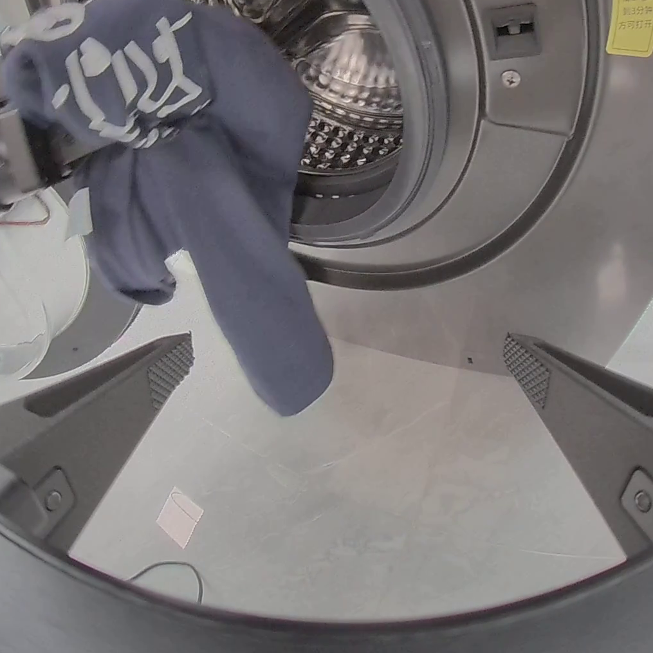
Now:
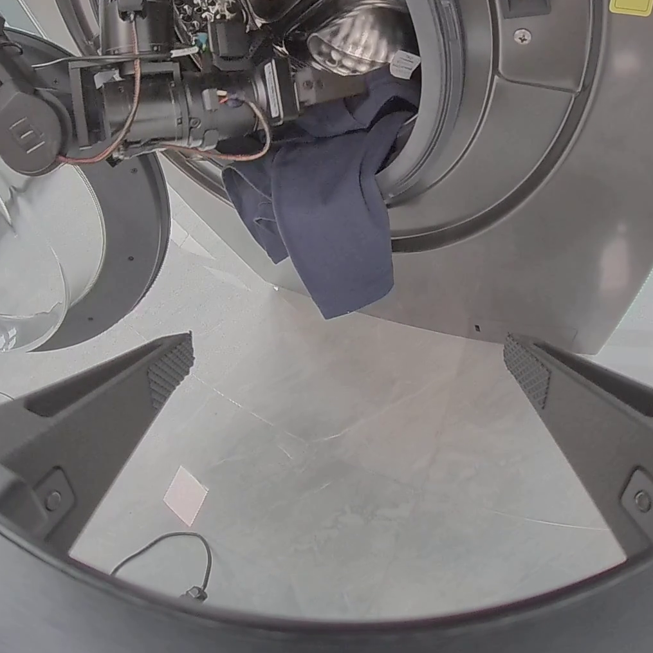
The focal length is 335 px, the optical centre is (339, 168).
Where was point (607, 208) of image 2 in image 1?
[601, 248]
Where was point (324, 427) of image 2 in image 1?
[315, 459]
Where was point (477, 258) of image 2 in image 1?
[466, 295]
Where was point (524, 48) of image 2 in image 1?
[513, 90]
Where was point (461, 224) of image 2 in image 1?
[449, 262]
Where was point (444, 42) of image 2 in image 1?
[426, 84]
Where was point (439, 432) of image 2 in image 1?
[432, 463]
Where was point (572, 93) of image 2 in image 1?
[565, 136]
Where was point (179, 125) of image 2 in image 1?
moved
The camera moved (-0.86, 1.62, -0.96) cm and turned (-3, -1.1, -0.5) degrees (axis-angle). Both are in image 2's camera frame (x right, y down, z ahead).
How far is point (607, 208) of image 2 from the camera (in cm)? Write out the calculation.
Same point in image 1: (601, 248)
Lens distortion: too large to triangulate
Depth by eye ≈ 17.8 cm
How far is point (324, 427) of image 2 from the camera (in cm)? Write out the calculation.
Same point in image 1: (315, 459)
Lens distortion: too large to triangulate
Depth by eye ≈ 42.5 cm
